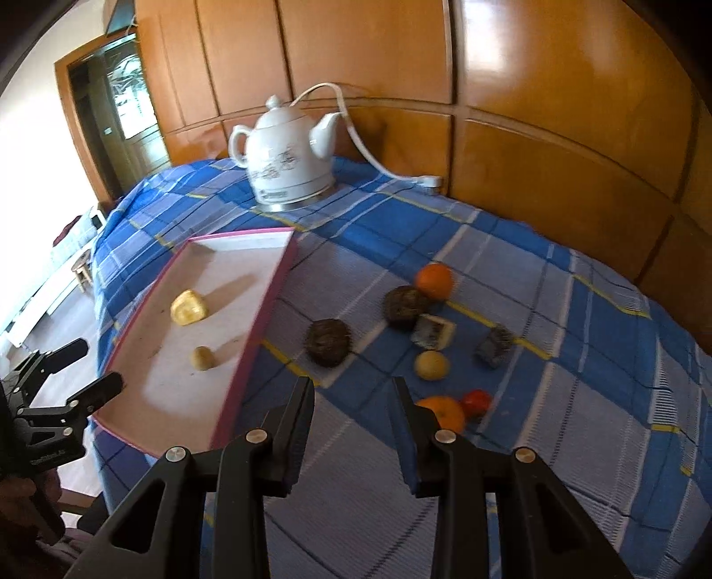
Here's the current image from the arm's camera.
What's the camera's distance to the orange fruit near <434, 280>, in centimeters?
26.5
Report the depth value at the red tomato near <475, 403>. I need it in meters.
0.190
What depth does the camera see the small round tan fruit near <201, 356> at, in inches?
9.2
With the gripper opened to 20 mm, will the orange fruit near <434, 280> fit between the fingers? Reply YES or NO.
NO
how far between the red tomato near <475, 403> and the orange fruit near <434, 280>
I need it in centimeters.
12.8
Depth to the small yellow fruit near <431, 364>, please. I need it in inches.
8.6
